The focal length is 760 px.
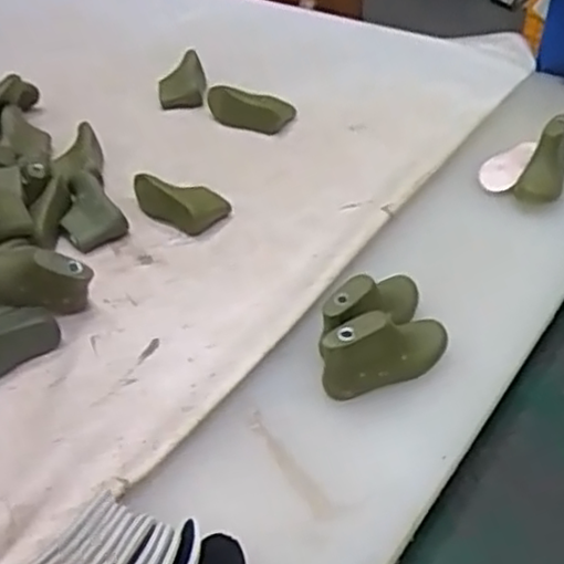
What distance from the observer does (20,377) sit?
2.649 ft

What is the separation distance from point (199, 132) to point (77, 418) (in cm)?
60.5

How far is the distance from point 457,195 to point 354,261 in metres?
0.225

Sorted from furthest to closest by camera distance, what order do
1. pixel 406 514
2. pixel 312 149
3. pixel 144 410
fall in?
pixel 312 149 → pixel 144 410 → pixel 406 514

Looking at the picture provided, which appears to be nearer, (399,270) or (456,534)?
(456,534)

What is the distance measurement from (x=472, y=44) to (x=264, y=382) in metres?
0.891

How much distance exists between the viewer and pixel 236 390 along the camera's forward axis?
0.771m

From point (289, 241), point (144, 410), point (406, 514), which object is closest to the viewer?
point (406, 514)

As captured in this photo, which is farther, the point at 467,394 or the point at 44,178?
the point at 44,178

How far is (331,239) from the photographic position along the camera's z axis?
969 millimetres

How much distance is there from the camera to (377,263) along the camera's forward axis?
902mm

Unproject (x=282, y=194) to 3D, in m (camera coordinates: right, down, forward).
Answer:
(0.001, -0.119, 1.079)

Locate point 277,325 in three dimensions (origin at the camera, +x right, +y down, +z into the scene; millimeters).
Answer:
(-5, 50, 852)

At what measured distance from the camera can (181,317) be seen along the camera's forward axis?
870mm

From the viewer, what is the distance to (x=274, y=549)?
63.9 centimetres

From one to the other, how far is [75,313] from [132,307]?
63 mm

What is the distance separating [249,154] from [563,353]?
0.549 metres

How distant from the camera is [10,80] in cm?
117.8

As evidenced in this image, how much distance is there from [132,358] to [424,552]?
0.365 m

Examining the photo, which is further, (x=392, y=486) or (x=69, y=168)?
(x=69, y=168)

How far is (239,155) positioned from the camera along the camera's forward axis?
116.2cm

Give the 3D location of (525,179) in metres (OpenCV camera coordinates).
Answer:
(0.330, -0.136, 1.042)

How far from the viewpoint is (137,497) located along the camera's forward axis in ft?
2.204
